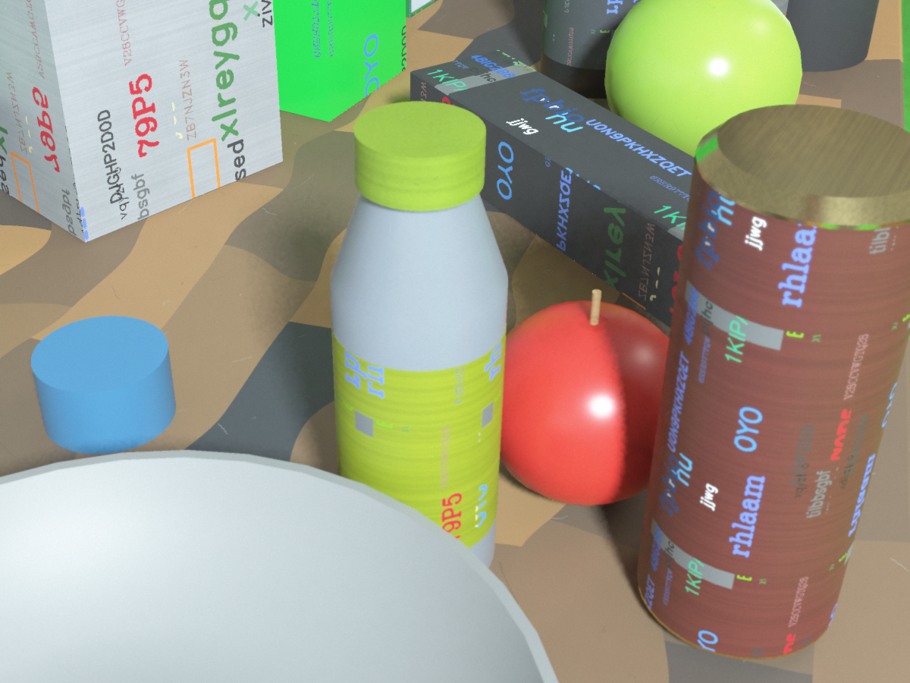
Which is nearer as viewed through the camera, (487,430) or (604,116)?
(487,430)

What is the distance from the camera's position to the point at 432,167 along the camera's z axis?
0.274 meters

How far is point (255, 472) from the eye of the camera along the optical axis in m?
0.322

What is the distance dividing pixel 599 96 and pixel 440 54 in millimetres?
95

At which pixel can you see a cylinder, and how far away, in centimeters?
(104,384), 37.8 centimeters

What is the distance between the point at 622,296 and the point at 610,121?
8.1 cm

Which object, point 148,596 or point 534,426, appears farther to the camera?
point 534,426

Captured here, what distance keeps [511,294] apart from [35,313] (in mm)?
172

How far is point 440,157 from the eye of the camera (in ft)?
0.897

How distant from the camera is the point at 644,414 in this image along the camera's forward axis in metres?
0.341

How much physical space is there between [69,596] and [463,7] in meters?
0.485

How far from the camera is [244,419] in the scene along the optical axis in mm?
404

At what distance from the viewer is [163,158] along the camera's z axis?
503mm

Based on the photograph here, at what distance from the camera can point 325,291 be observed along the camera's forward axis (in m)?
0.468

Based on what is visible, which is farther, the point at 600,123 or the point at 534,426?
the point at 600,123

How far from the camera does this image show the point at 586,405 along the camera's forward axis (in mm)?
338

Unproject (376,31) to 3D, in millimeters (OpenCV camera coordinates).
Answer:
(-38, -148, 603)

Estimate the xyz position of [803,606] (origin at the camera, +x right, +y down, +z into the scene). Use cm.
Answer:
(8.6, 6.6, 31.2)
